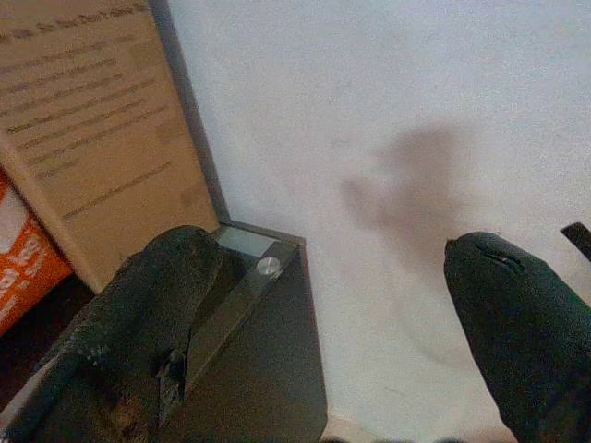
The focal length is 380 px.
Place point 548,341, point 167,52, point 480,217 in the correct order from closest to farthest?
point 548,341 → point 480,217 → point 167,52

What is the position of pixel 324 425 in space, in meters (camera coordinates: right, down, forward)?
(0.056, 0.438, 0.803)

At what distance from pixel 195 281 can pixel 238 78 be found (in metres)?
0.386

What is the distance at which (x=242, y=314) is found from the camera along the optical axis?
444 mm

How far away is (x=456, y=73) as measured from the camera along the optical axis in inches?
12.45

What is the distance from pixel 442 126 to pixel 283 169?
0.666 feet

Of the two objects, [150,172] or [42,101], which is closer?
[42,101]

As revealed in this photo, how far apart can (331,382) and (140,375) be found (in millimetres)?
773

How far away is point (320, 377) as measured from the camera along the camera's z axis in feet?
2.369

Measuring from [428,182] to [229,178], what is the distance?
0.277m

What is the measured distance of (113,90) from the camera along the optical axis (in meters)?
0.401

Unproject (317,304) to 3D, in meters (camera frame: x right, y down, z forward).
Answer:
(0.031, 0.138, 0.623)

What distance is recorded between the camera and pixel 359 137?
1.307 ft

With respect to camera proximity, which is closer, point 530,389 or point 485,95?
point 530,389

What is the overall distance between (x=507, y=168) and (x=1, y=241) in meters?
0.527

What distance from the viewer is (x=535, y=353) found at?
0.066m

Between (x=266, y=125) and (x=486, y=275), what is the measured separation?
0.394 metres

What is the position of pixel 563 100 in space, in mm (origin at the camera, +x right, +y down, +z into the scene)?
(207, -94, 292)

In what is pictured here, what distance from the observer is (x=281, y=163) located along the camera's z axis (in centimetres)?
47.5

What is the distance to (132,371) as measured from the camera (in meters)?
0.062

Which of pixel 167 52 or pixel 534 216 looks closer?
pixel 534 216

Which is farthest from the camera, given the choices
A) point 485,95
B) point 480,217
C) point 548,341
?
point 480,217

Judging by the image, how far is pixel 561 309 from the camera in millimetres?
67
